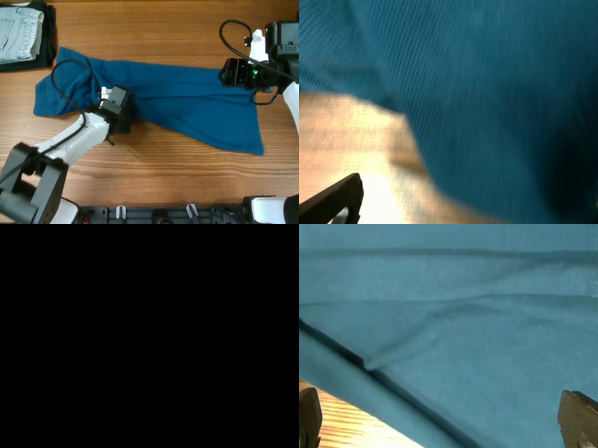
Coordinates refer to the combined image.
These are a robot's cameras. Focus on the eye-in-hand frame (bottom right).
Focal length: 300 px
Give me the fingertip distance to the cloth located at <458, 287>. ~0.203 meters
